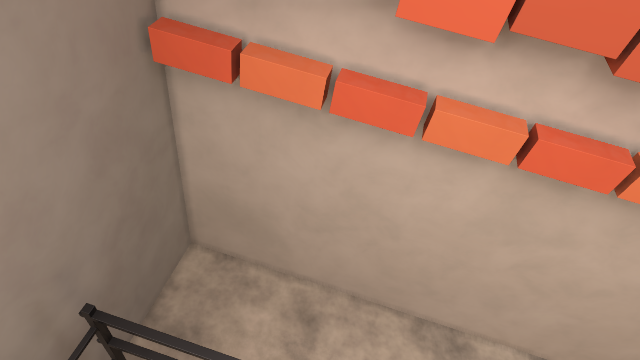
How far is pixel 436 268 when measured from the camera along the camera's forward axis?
2.034 meters

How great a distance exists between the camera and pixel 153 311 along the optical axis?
7.193 feet

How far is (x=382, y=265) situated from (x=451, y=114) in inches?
43.83

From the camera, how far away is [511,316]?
7.048ft

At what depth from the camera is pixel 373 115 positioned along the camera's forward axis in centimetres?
133.4

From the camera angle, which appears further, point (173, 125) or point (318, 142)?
point (173, 125)

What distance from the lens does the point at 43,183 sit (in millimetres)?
1156

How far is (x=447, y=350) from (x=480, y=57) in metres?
1.744

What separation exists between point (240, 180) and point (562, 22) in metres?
1.456

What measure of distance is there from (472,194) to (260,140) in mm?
925

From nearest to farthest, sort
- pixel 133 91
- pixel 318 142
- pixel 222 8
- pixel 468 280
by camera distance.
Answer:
pixel 222 8 < pixel 133 91 < pixel 318 142 < pixel 468 280

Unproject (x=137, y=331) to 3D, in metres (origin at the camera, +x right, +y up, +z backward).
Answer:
(-0.566, -0.470, -1.231)

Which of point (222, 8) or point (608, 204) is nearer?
point (222, 8)

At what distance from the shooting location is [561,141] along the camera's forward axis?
1243 mm

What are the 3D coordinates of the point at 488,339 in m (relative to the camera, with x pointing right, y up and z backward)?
(1.007, -0.953, -2.371)

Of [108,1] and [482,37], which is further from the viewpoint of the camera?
[108,1]

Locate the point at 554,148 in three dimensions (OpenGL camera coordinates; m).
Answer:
(0.733, 0.098, -1.240)

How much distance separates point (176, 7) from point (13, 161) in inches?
28.89

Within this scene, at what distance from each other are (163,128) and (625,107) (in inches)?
67.43

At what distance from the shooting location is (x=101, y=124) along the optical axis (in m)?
1.329

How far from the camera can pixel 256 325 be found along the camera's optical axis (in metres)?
2.226

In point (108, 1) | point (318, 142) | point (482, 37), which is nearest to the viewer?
point (482, 37)

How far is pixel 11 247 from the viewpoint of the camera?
1.112 meters
